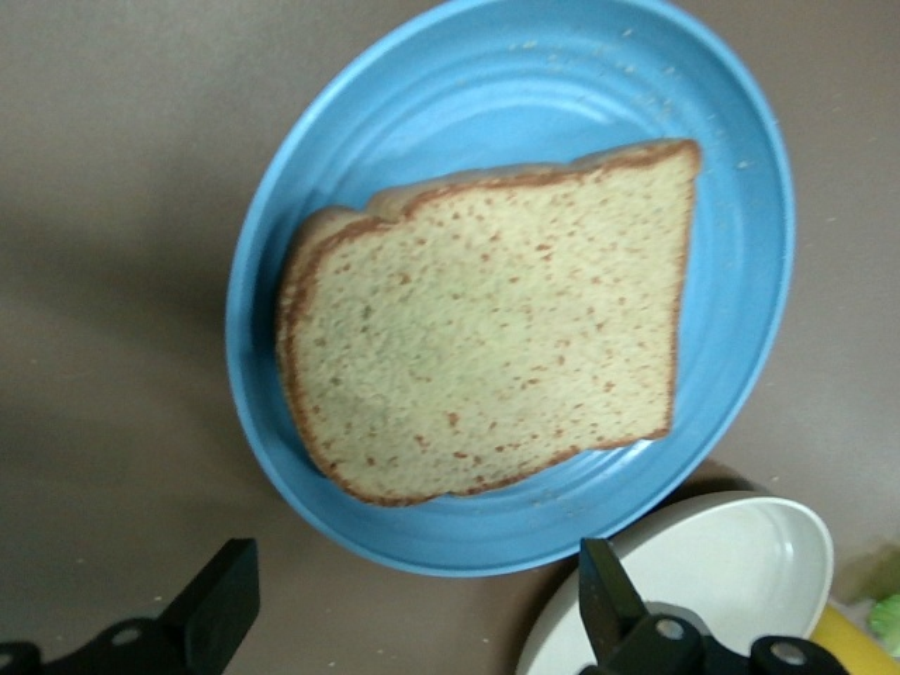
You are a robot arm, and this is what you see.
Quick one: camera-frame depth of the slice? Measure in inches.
The distance between the lens and the slice is 6.7 inches.

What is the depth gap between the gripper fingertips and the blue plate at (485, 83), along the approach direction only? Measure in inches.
The forward distance from the fingertips along the tool axis to the blue plate is 0.4 inches.

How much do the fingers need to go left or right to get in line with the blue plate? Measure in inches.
With respect to the gripper tips, the lateral displacement of the blue plate is 0.8 inches to the right.

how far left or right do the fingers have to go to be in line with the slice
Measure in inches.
The arm's lateral step to align the jaws with the slice is 0.7 inches to the right.

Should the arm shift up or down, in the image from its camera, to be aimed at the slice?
To aim directly at the slice, the end effector must shift, in its own camera frame, up.

